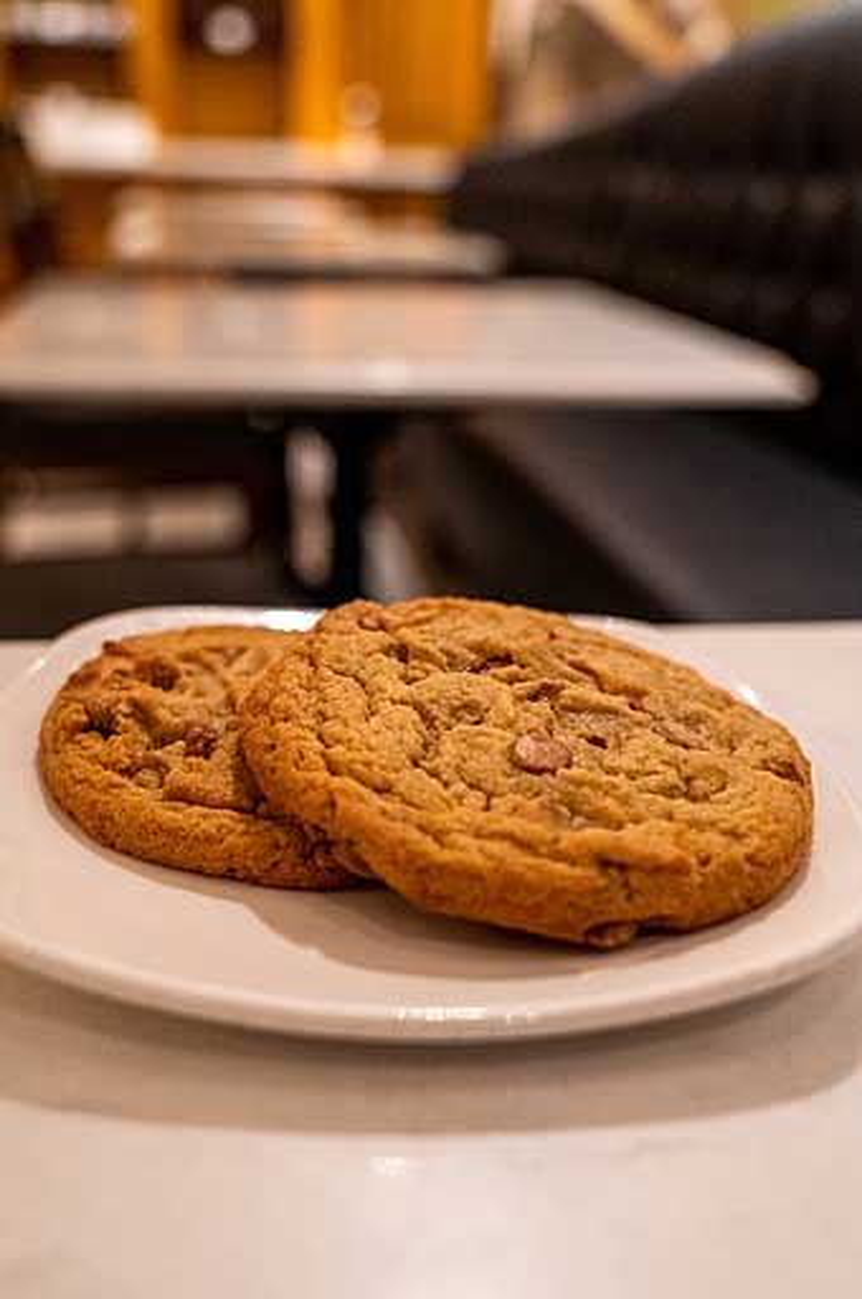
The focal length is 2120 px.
* **the golden brown cookie at [526, 772] z-depth:** 14.2 inches
* **depth to the surface at [521, 643]:** 14.8 inches
* **depth reading for the surface at [820, 853]:** 14.3 inches
* **viewer distance to the surface at [21, 988]:** 14.1 inches
* **the surface at [591, 825] depth (from camera):** 14.1 inches
* **spatial distance the surface at [21, 988] to the golden brown cookie at [526, 772]:** 3.6 inches
